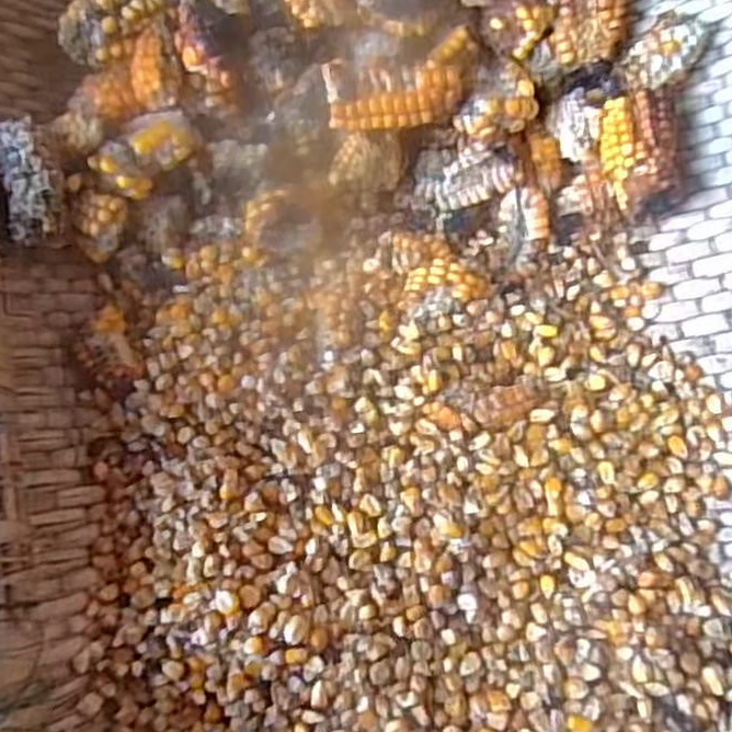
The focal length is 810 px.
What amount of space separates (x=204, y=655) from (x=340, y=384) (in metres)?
0.124

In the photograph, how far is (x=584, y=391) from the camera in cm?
35.8

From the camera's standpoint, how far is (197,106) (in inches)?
14.49

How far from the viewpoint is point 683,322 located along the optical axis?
375mm

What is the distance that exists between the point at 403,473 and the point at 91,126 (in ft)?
0.660

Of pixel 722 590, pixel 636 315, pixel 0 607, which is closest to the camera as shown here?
pixel 0 607

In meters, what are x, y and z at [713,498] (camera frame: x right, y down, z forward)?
(0.151, 0.057, 0.356)

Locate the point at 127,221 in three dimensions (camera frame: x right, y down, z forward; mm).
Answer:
(-109, -66, 367)

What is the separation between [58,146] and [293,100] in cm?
10.5

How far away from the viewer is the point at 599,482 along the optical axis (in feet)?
1.125

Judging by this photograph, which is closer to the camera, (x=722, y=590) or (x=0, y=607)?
(x=0, y=607)

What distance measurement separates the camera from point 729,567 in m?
0.348

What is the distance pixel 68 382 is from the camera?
355 millimetres

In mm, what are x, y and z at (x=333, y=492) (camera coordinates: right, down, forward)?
(-14, 54, 347)

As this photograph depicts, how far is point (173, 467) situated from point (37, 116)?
0.175 metres

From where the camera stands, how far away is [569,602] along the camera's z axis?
0.334 meters

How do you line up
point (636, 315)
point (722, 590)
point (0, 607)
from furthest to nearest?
point (636, 315) → point (722, 590) → point (0, 607)

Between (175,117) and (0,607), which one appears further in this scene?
(175,117)

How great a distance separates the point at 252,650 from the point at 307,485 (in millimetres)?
70

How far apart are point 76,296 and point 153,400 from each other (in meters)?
0.061

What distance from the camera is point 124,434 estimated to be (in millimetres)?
352

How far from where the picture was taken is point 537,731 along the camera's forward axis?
1.014ft
